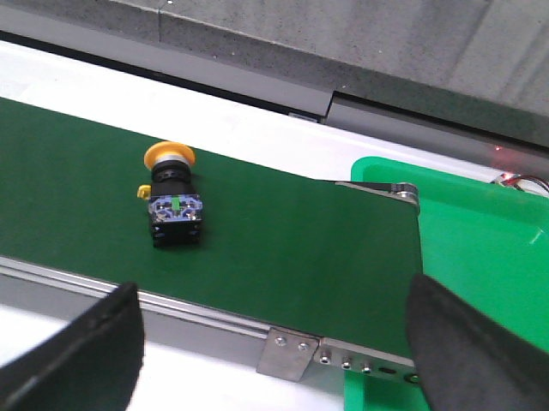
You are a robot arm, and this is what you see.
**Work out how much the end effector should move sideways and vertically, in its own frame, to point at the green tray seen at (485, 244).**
right 0.222 m, down 0.137 m

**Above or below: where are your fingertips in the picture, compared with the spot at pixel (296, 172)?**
below

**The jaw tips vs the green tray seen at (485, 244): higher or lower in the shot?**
lower

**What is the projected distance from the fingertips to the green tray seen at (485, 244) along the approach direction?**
0.311 m

